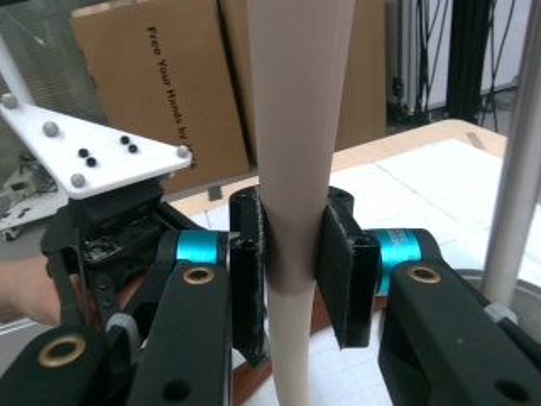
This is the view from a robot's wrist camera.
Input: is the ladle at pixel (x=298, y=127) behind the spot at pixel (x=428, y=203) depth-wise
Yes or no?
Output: No.
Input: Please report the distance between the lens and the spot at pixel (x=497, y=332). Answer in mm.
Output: 57
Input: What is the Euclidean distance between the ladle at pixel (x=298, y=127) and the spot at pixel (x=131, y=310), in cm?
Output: 4.8
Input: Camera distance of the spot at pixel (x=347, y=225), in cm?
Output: 8.6
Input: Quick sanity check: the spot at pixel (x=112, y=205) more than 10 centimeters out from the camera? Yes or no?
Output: Yes.
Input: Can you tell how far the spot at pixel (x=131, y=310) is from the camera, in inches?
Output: 2.7
